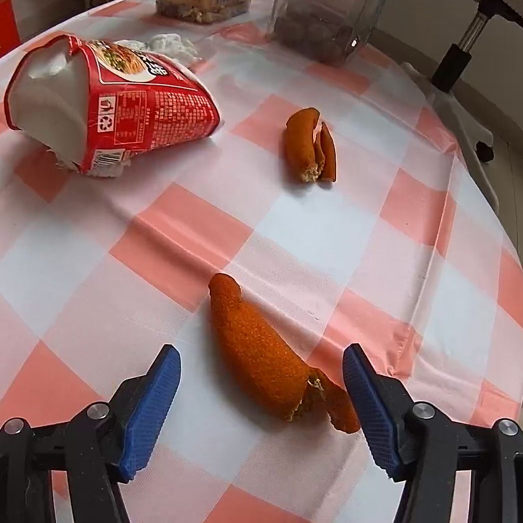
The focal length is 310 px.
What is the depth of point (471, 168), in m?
0.516
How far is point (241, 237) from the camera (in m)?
0.159
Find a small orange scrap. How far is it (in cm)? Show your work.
Location: (268, 370)
Opposite edges: (246, 392), (290, 348)
Span in pixels = √((290 - 246)² + (392 - 348)²) = 62 px
Physical span ≈ 2.6 cm
Distance from the camera = focal length × physical span / span in pixels = 310 × 2.6 / 62 = 13.0 cm
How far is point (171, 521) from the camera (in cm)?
9.9
